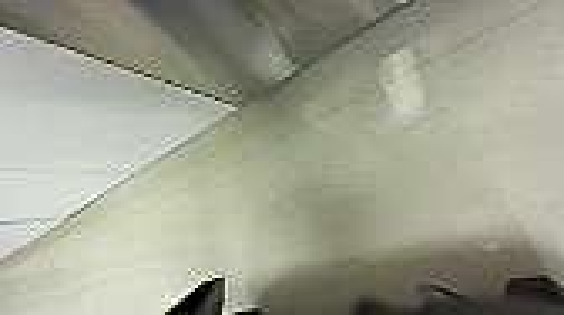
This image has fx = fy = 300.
estimated depth of the speckled beige floor near column 377, row 182 (inches):
27
the surface at column 448, row 145 z-depth (inches):
25
camera-to-surface at column 233, row 273 distance (inches):
35
the surface at column 411, row 293 depth value (inches):
24
